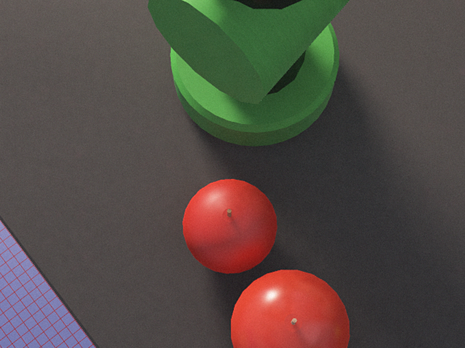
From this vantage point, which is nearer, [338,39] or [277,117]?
[277,117]

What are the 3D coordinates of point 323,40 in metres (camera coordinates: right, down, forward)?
(0.063, -0.092, 0.535)

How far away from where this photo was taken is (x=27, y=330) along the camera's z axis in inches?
55.86

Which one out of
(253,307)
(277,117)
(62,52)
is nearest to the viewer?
(253,307)

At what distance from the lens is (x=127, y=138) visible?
21.71 inches

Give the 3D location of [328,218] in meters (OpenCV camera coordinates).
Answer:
(0.065, 0.031, 0.532)

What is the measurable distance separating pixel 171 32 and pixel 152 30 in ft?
0.380

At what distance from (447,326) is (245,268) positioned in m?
0.140

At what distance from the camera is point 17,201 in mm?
538

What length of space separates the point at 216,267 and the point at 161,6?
0.535 ft

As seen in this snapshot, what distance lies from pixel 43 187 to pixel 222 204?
0.140m

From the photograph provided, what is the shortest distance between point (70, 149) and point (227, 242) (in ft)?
0.482

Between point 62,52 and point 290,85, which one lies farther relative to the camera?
point 62,52

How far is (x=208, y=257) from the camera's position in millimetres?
482

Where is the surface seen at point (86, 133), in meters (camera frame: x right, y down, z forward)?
(-0.104, -0.029, 0.553)

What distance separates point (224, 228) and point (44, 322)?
103.6 cm

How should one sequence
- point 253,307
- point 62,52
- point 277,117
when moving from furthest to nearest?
point 62,52 → point 277,117 → point 253,307

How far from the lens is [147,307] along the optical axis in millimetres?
515

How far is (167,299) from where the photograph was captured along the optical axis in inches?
20.32

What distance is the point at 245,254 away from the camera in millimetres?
478

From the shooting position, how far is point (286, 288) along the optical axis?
455 millimetres

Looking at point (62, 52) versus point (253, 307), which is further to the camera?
point (62, 52)

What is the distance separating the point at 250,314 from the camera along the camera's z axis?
454 mm
